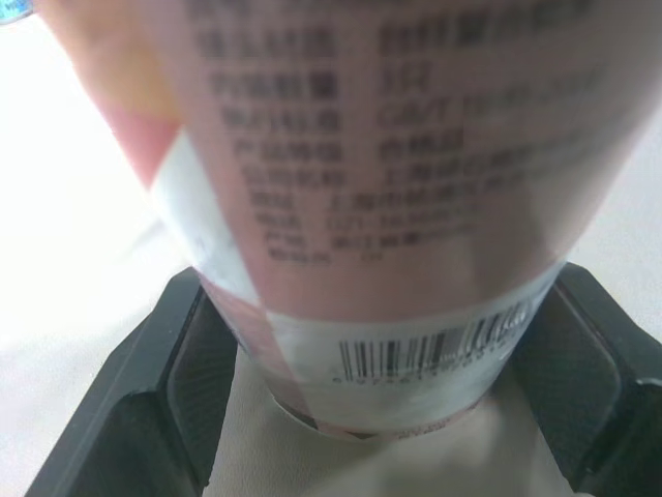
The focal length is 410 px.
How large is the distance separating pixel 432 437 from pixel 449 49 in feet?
0.242

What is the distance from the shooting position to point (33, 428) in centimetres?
9.3

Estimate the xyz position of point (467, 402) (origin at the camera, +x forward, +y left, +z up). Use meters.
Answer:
(0.074, -0.025, -0.028)

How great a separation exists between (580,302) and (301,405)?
49 millimetres

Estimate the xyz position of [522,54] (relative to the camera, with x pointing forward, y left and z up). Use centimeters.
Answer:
(3.3, -1.6, 1.6)

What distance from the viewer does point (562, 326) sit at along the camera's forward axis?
0.065 metres

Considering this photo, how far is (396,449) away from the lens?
0.264 ft

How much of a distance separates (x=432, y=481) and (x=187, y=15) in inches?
3.24

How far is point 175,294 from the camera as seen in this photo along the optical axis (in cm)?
6.8

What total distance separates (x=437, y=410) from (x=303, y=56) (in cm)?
6.0

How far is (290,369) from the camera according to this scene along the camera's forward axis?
0.061 meters

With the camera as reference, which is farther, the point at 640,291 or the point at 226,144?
the point at 640,291

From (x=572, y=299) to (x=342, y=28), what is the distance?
56mm

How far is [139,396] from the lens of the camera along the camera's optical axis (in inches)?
2.16

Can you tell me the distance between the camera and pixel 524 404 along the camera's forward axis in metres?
0.084

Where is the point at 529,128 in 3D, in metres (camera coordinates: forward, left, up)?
(0.039, -0.019, 0.011)

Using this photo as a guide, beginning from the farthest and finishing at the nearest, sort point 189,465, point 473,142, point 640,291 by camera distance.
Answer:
point 640,291, point 189,465, point 473,142

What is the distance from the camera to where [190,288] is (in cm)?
6.9

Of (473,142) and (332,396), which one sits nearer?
(473,142)

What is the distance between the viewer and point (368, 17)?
0.100 ft

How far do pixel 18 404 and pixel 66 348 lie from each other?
16mm

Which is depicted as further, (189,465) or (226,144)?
(189,465)

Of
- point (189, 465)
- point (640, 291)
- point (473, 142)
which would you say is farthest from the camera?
point (640, 291)
